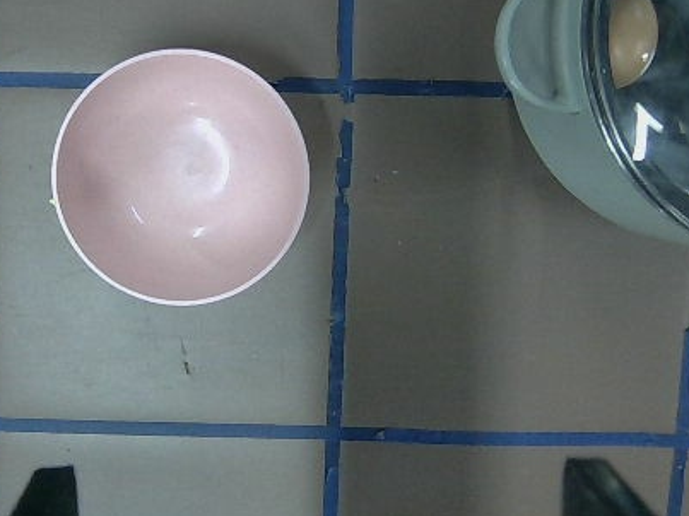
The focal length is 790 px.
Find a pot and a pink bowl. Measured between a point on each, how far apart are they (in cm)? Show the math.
Pot: at (645, 35), depth ~ 43.4 cm
Pink bowl: at (182, 159), depth ~ 50.9 cm
Difference in the image plane ~ 26.9 cm
Depth difference = 50.9 - 43.4 = 7.5 cm
Distance = sqrt(difference in the image plane**2 + depth difference**2) = sqrt(26.9**2 + 7.5**2) = 27.9 cm
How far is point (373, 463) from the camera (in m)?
0.543
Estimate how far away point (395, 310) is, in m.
0.529
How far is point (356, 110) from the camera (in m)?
0.511
